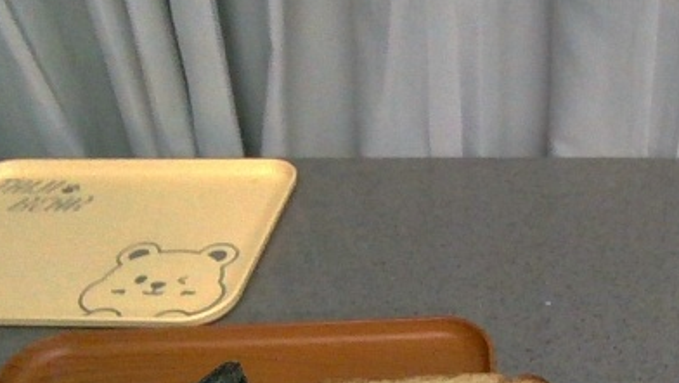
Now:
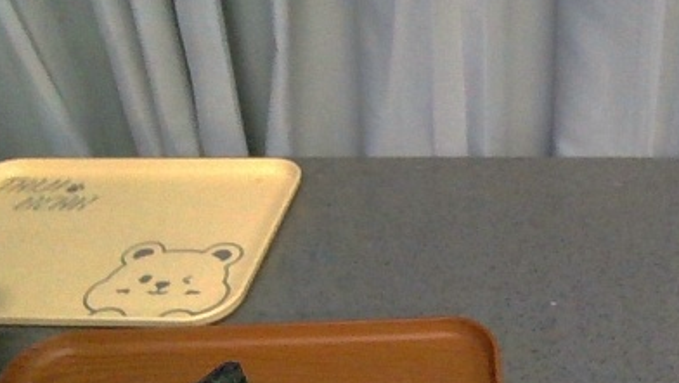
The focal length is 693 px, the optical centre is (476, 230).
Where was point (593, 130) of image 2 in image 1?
[588, 131]
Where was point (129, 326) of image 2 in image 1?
[124, 327]
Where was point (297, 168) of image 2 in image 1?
[292, 169]
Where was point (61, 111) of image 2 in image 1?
[56, 112]
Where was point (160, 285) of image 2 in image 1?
[155, 285]
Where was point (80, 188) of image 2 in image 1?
[76, 188]
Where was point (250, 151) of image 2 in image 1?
[246, 152]
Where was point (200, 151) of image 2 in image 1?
[195, 152]
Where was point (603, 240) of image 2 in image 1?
[598, 240]
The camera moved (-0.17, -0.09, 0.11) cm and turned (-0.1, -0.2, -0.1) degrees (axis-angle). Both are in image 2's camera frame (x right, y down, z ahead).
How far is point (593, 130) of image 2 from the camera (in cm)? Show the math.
Same point in image 1: (588, 131)
Lens distortion: small
Corrected for the turn = (588, 131) rotated by (0.1, 0.2, 0.1) degrees = (591, 130)
Disparity in x = 591 - 593 = -2 px, too small to triangulate
Depth ≈ 64.9 cm
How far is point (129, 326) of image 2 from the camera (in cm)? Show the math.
Same point in image 1: (124, 327)
Lens distortion: small
Corrected for the turn = (124, 327) rotated by (0.1, 0.2, 0.1) degrees = (127, 325)
Disparity in x = 127 - 129 = -2 px, too small to triangulate
Depth ≈ 47.1 cm
